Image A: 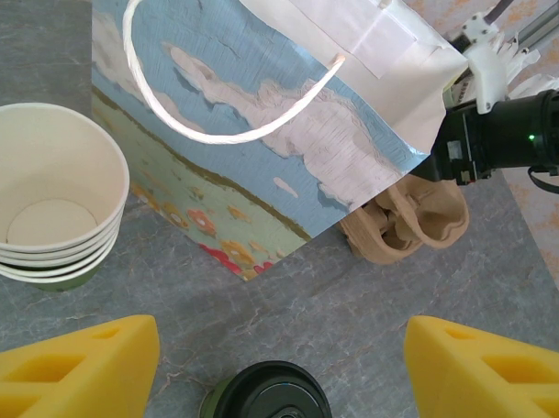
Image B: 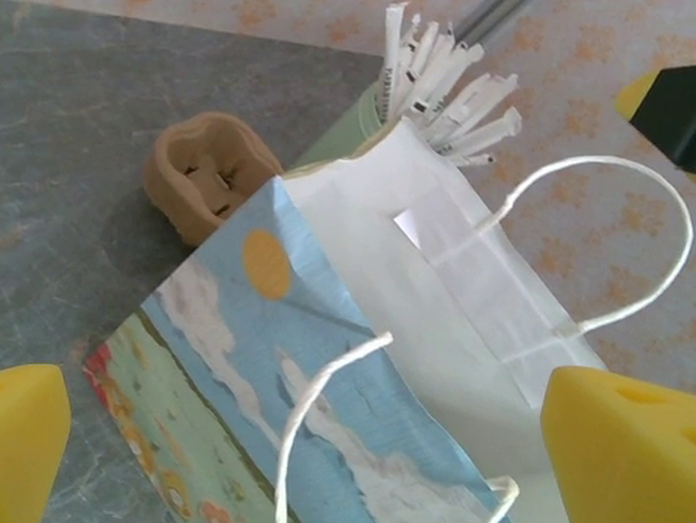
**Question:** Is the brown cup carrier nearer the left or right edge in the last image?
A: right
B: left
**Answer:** B

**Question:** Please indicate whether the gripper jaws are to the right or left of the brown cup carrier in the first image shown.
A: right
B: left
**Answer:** B

